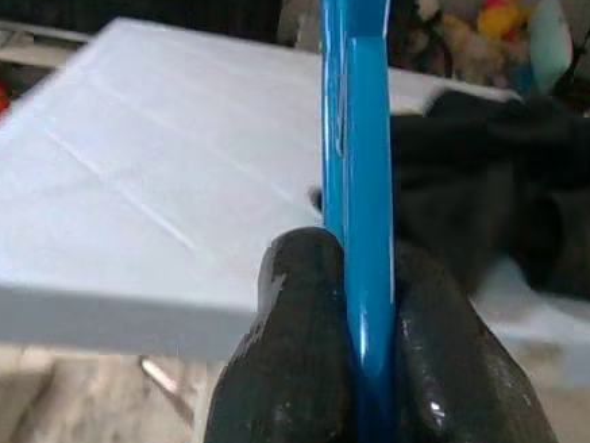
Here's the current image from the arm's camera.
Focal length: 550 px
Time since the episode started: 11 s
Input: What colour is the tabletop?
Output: The tabletop is white.
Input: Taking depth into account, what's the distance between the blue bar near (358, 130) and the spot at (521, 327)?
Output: About 295 mm.
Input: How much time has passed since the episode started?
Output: 11 seconds
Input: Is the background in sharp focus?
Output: No, it's blurry.
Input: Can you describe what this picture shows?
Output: Two dark gripper fingers hold a shiny, upright object in front of a table with dark fabric on it, with a cluttered area behind.
